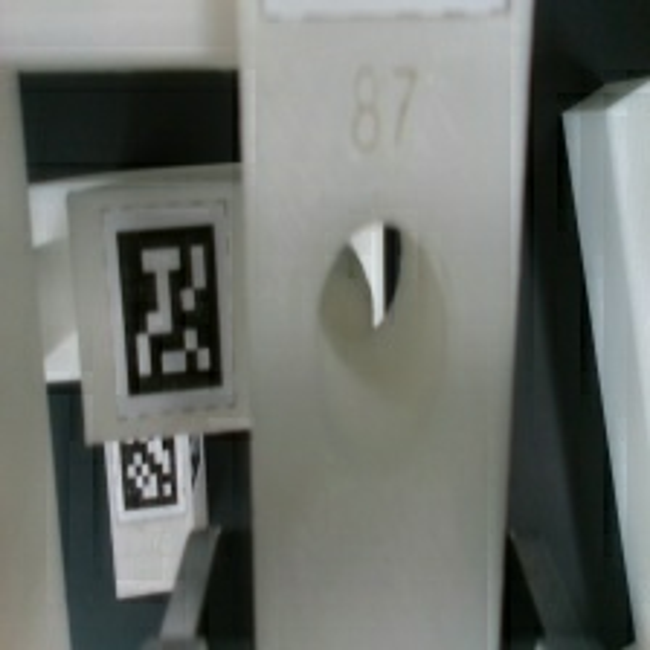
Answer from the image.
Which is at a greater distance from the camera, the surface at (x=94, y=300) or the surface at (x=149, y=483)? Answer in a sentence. Of the surface at (x=94, y=300) and the surface at (x=149, y=483), the one sitting further away is the surface at (x=149, y=483).
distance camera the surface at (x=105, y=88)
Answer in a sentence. The camera sees the surface at (x=105, y=88) at a depth of 18.5 centimetres.
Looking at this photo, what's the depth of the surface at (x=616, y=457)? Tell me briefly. The surface at (x=616, y=457) is at a depth of 20.6 centimetres.
